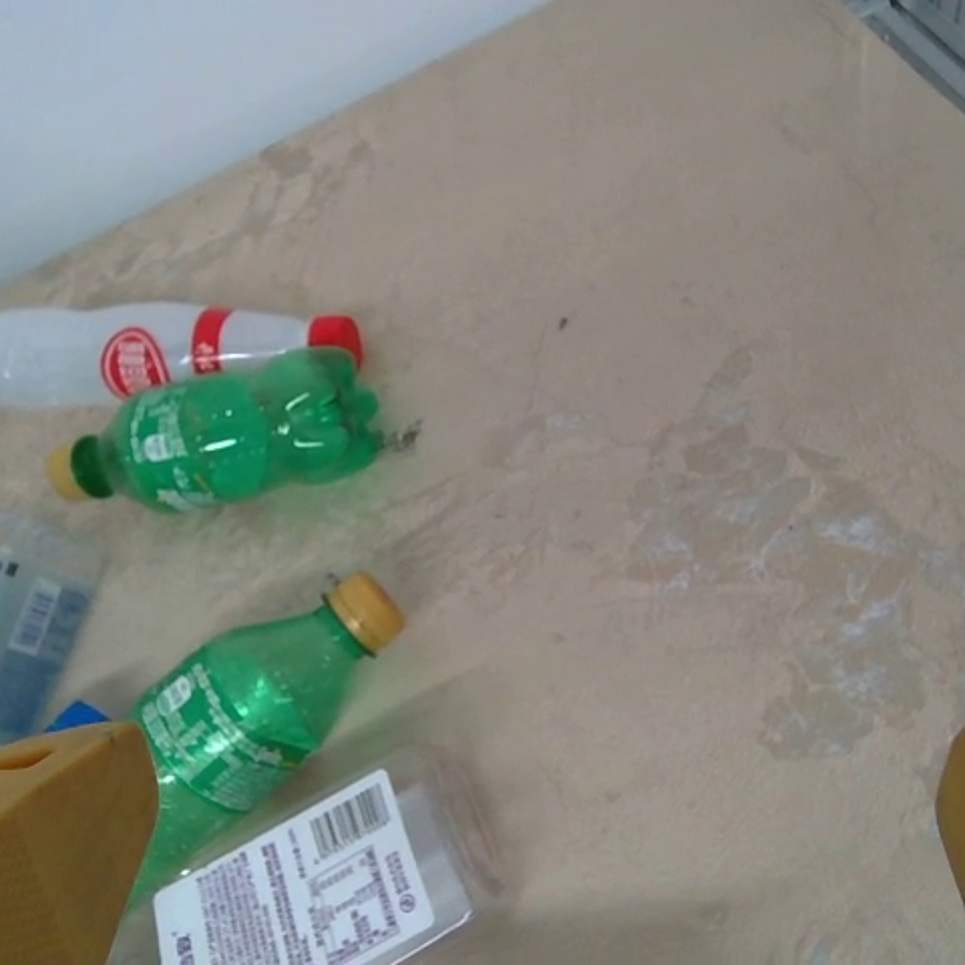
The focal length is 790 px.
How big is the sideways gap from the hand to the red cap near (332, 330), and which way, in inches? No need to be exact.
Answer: Probably 4 inches left.
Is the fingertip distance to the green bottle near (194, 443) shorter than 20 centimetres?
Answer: No
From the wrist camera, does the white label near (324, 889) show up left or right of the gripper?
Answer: Easy: left.
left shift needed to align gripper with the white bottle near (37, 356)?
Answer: Yes
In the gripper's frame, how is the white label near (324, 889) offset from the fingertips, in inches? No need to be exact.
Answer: Measured from the fingertips in the gripper's own frame, the white label near (324, 889) lies 3 inches left, 6 inches down and 4 inches forward.
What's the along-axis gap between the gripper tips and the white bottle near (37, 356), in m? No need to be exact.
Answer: About 0.32 metres.
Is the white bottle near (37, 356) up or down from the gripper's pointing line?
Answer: In the gripper's own frame, pointing straight at the white bottle near (37, 356) requires the gripper to move down.
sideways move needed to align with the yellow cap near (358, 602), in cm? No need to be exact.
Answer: Roughly 7 centimetres left for the yellow cap near (358, 602).
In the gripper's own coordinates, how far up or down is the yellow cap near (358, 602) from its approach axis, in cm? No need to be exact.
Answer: The TCP, moving up or down in the gripper's frame to center on the yellow cap near (358, 602), needs to go 10 centimetres down.
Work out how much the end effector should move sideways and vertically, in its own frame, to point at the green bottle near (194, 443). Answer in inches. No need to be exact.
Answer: The sideways and vertical offset from the gripper's axis to the green bottle near (194, 443) is 6 inches left and 3 inches down.
